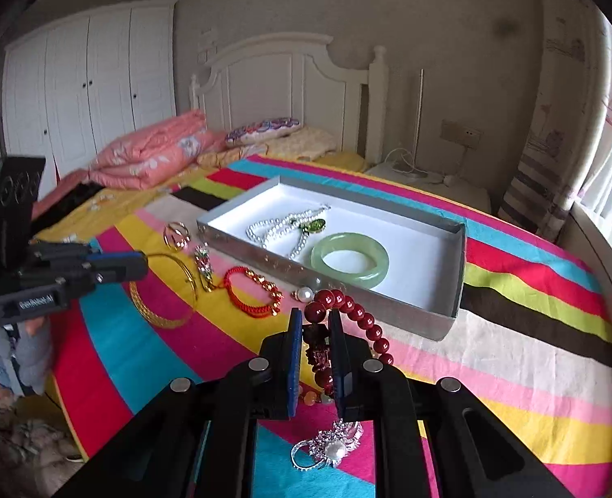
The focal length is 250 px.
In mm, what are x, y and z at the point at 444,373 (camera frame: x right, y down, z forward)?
(106, 96, 155)

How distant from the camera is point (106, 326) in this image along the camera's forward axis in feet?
0.62

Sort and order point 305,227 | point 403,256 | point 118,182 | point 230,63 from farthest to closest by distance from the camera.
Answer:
point 230,63, point 118,182, point 305,227, point 403,256

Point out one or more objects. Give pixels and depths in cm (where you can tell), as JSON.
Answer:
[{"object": "green jade bangle", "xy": [349, 258]}, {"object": "red cord bracelet", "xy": [252, 296]}, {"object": "silver pearl brooch", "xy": [330, 441]}, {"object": "pearl necklace", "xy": [278, 227]}, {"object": "gold bangle", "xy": [165, 304]}, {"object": "silver tray", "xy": [451, 316], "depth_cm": 17.2}]

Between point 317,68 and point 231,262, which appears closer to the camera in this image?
point 231,262

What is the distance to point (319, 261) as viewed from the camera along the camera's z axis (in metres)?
0.24

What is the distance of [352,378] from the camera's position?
2.90 inches

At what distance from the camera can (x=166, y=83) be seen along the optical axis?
1.69 m

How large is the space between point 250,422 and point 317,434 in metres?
0.10

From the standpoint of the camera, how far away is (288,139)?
1049 millimetres

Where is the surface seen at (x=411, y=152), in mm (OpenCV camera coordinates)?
(461, -429, 984)

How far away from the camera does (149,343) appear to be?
0.593ft

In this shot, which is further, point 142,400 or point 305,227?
point 305,227

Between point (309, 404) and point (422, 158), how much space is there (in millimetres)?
1156

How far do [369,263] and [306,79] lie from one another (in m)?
1.23

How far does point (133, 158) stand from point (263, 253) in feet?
3.56

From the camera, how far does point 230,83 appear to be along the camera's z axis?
1.37 m

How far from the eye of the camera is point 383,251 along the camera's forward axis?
0.806 ft
